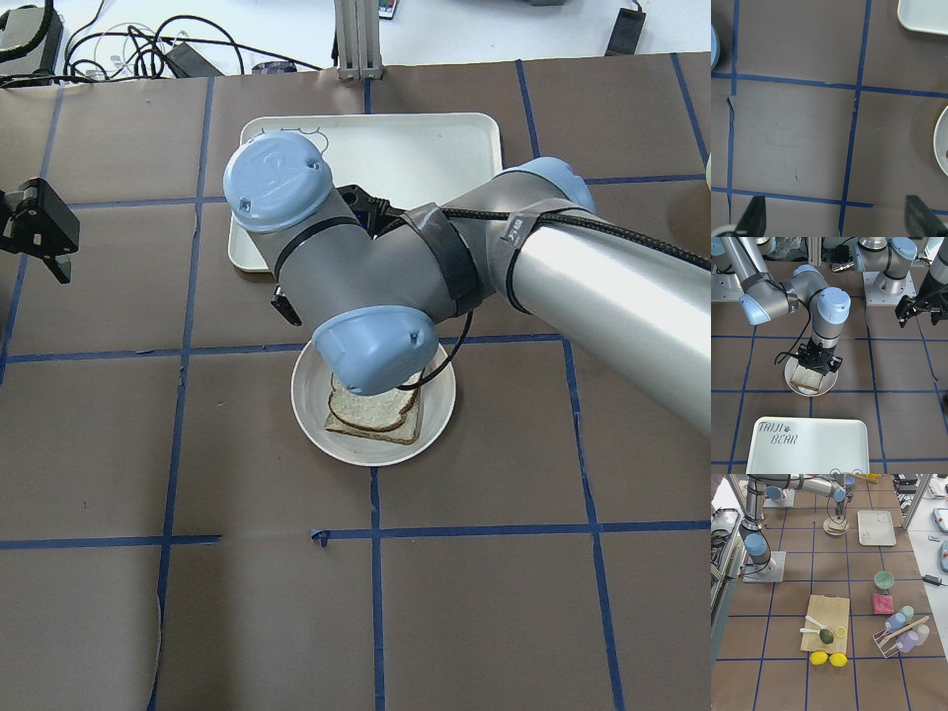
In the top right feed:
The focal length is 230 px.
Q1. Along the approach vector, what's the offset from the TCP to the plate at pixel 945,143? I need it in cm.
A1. 28.3 cm.

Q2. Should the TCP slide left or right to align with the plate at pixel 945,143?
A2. Confirmed: right.

